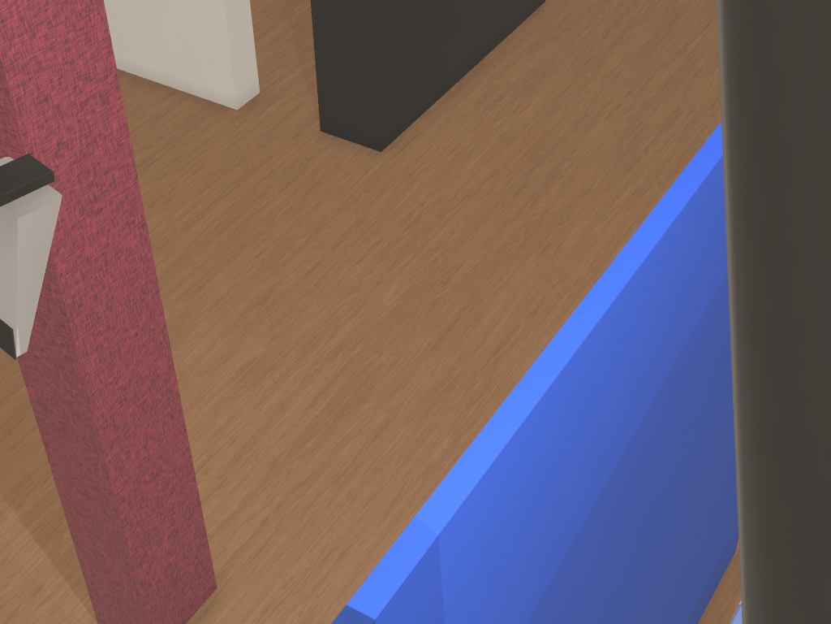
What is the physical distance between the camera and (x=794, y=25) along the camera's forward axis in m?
0.287

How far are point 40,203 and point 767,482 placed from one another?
32.5 centimetres

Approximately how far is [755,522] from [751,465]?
0.024m

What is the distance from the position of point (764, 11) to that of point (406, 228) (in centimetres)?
241.4

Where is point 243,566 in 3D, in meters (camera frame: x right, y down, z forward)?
(-0.274, 0.406, 2.053)

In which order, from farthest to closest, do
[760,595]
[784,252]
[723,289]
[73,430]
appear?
[73,430] > [723,289] > [760,595] > [784,252]

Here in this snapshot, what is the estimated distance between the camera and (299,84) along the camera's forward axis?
3135 millimetres

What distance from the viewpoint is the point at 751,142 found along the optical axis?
31.9cm

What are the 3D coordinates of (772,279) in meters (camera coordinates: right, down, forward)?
(0.093, -0.009, 0.336)

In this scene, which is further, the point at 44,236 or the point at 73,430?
the point at 73,430

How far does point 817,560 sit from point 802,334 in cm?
8.7

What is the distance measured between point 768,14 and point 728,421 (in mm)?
1325

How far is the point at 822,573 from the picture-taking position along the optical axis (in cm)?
39.1

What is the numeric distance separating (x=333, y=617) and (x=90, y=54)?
992 mm

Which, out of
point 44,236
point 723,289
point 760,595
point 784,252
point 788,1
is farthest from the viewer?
point 723,289

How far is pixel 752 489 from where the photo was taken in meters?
0.399

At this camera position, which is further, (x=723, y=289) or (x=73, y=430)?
(x=73, y=430)

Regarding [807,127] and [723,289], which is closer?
[807,127]

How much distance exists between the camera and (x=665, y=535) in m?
1.458

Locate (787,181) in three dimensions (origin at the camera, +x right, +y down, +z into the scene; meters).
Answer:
(0.091, -0.032, 0.313)

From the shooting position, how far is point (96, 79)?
137.7cm

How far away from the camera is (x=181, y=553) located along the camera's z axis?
1.883 meters

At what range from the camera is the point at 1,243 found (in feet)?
1.836
